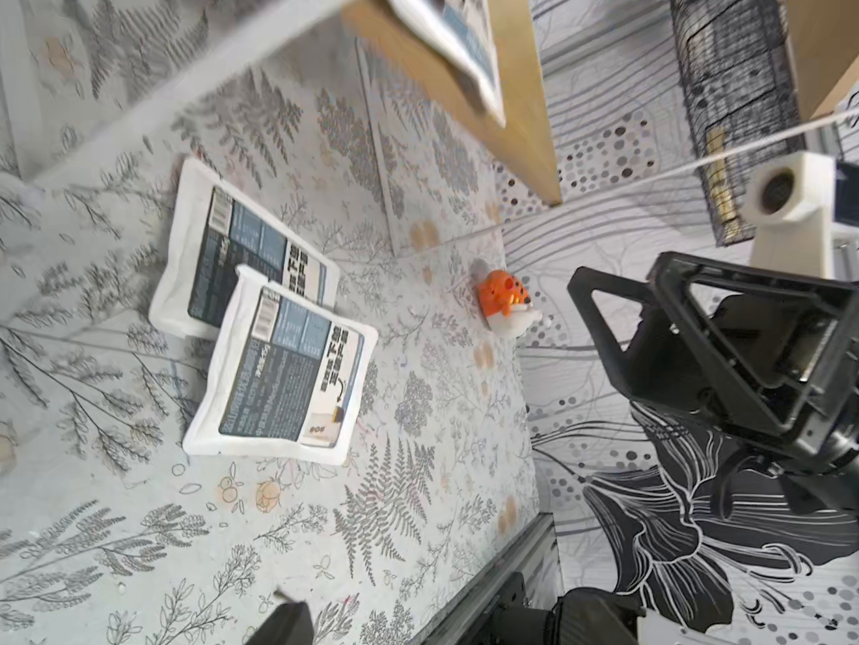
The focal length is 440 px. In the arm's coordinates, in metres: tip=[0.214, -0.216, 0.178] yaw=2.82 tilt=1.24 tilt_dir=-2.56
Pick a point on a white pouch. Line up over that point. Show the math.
White pouch: at (291, 356)
Going straight down, the gripper lands at: (431, 617)
Offset right in the image ≈ 0.081 m, ignoring height (the point only appears left of the landing spot because of the viewpoint)
Offset up in the image ≈ 0.115 m
Image right, in the arm's axes = (cos(yaw), sin(yaw)) = (cos(2.82), sin(2.82)) = (-0.949, 0.316)
Image up, in the arm's axes = (-sin(yaw), cos(yaw)) = (-0.316, -0.949)
Move = offset right × image right + offset up × image up = 0.081 × (-0.949, 0.316) + 0.115 × (-0.316, -0.949) = (-0.113, -0.084) m
New position = tip + move = (0.214, -0.216) + (-0.113, -0.084) = (0.101, -0.300) m
Length of the move = √((-0.113)² + (-0.084)²) = 0.141 m
Lined up already (within 0.02 m)? 0.141 ≥ 0.02, so no
